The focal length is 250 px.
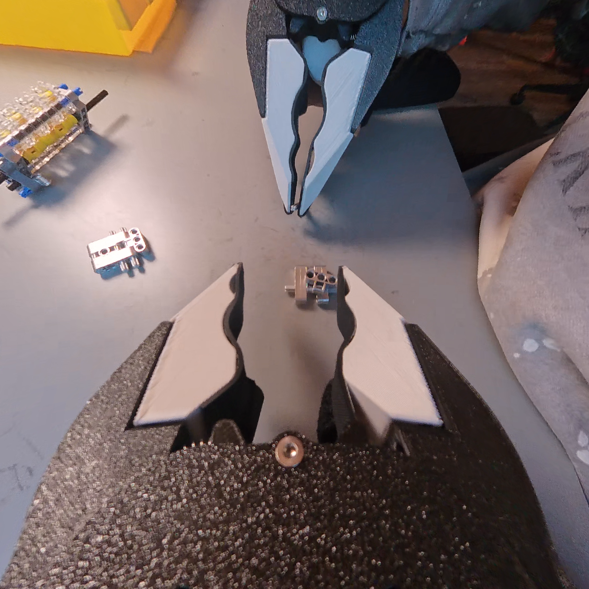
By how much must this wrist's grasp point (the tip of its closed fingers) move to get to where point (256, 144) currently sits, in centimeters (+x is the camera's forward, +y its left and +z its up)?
(9.7, 3.9, 13.7)

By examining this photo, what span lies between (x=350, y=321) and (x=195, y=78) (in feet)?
1.157

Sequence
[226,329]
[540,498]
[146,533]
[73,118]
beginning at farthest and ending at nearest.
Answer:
[73,118], [540,498], [226,329], [146,533]

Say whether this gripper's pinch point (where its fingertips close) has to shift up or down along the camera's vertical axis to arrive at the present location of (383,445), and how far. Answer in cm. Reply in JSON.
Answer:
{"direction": "down", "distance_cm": 5.5}

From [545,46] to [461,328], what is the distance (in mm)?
2884

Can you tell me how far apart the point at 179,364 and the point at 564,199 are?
0.760 ft

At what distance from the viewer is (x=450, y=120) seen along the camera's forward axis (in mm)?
337

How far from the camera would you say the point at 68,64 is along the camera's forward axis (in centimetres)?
28.6

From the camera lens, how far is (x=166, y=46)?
0.311 metres

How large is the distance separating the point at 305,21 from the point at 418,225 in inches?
6.36

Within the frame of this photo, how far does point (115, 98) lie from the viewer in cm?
26.6

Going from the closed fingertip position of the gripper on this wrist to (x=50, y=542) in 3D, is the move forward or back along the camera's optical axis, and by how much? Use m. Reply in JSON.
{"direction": "back", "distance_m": 0.110}

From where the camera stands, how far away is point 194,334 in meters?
0.087

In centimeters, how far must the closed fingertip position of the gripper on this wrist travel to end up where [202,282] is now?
7.8

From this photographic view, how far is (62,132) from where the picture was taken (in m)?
0.219

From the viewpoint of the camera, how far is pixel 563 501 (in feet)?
0.468

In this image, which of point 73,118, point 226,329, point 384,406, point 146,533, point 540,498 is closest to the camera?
point 146,533

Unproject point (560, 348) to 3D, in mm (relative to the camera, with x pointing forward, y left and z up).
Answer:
(141, -152, -31)

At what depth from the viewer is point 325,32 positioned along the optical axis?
152 mm

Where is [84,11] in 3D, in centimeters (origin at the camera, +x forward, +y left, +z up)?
(25.6, 21.7, 29.3)

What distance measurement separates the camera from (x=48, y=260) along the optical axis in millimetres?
188

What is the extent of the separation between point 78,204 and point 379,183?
0.878ft

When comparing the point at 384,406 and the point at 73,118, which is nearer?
the point at 384,406

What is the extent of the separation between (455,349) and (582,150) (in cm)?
14.4

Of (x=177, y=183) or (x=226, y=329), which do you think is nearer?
(x=226, y=329)

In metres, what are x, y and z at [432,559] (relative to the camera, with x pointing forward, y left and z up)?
(0.039, -0.022, -0.042)

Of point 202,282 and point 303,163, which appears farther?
point 303,163
